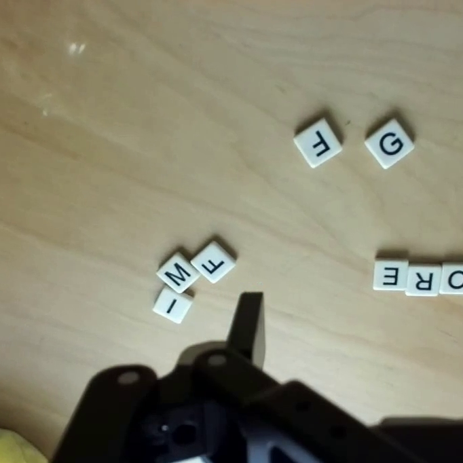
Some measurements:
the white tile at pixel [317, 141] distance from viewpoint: 24.8 centimetres
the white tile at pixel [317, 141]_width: 1.9 centimetres
